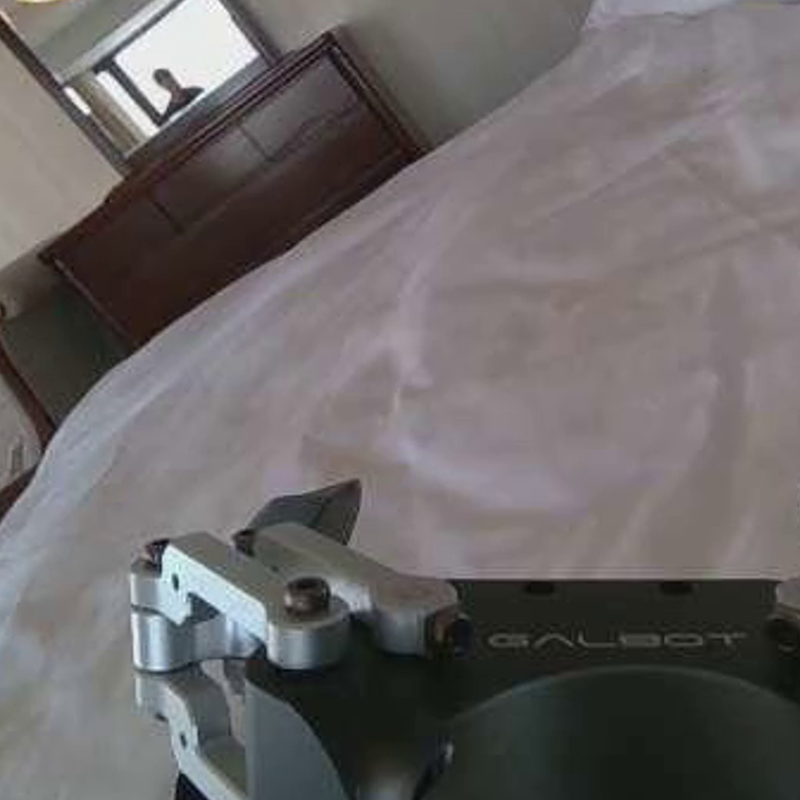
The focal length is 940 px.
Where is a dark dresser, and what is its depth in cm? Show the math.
Location: (308, 136)
Edges: (81, 292), (377, 87)
Size in pixels = sqrt((377 - 81)**2 + (292 - 87)**2) = 360 px
True size ~ 114.7 cm
Distance from the camera = focal length * true size / size in pixels = 940 * 114.7 / 360 = 299.5 cm
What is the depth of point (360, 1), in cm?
325.3
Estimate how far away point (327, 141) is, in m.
2.92
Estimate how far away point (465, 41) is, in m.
3.34
